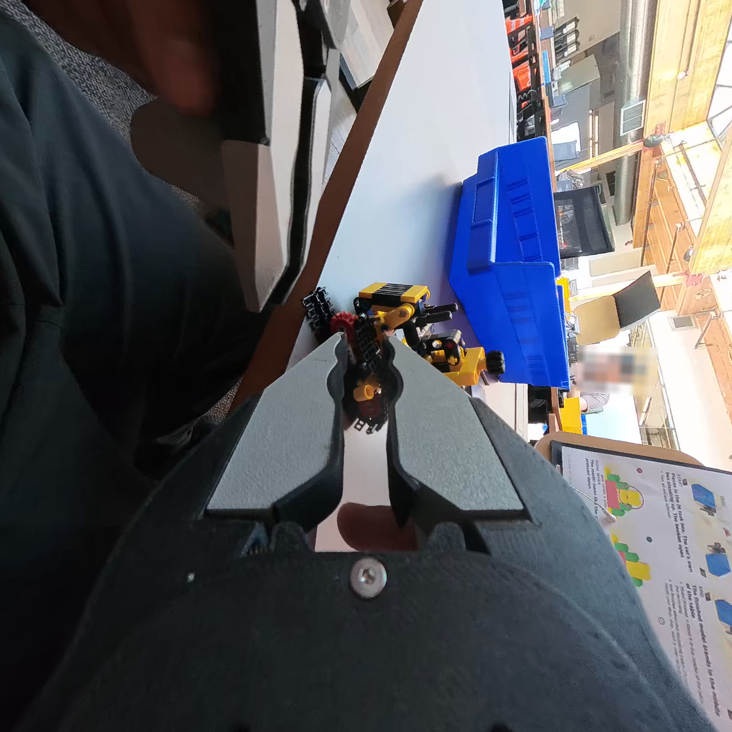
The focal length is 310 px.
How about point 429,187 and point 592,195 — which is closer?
point 429,187

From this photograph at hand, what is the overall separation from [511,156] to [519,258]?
0.547 feet

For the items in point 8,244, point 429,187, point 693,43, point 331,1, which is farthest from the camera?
point 693,43

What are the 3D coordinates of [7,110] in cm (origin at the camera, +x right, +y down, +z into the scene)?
(-20.3, -14.5, 17.4)

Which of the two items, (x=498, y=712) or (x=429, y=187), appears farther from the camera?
(x=429, y=187)

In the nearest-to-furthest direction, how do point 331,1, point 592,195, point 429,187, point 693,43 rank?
point 331,1
point 429,187
point 592,195
point 693,43

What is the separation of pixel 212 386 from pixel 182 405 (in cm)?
6.6

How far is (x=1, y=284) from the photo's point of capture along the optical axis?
0.544 ft

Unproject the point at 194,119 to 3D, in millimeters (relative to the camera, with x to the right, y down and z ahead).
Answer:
(-59, -85, 106)

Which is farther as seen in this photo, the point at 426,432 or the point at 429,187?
the point at 429,187

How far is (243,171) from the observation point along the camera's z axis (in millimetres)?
101

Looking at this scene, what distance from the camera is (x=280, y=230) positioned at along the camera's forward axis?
119mm

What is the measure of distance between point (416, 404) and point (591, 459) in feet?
1.594

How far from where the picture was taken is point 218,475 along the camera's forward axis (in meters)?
0.070

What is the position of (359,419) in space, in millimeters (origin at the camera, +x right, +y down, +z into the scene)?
(-4, 32, 183)

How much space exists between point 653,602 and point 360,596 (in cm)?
54.1

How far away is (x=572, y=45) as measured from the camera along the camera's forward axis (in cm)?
423.9

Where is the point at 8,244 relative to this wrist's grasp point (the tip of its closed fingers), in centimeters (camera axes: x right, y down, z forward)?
(-20.0, -5.4, 2.0)

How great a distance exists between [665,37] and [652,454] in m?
7.144

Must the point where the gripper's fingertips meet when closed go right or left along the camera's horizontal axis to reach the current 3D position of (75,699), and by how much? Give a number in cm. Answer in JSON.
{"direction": "left", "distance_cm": 3.8}

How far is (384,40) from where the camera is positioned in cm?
183.4

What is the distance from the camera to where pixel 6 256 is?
16.8 centimetres

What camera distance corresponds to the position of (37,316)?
0.182m

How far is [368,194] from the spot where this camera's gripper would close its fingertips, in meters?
0.126

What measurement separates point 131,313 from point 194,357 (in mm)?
89

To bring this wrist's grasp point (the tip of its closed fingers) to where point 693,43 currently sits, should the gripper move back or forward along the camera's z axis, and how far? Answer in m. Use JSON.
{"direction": "forward", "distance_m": 4.132}

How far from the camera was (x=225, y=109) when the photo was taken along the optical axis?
9.3 centimetres
